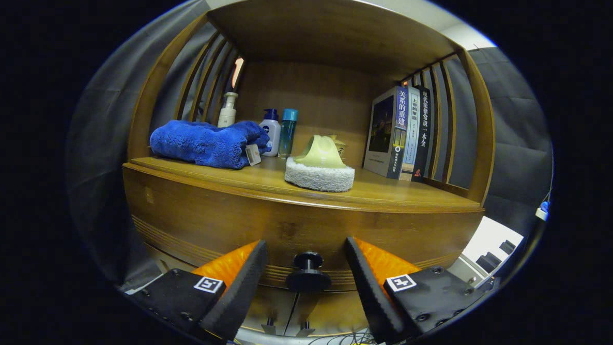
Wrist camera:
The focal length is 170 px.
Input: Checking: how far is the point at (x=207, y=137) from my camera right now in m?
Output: 0.185 metres
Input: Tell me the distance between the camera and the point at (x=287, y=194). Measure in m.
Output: 0.145 metres
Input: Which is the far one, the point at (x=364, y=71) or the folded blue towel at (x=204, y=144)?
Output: The point at (x=364, y=71)
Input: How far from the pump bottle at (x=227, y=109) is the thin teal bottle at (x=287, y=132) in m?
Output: 0.185 metres
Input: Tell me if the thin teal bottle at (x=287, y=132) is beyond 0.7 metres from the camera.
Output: No
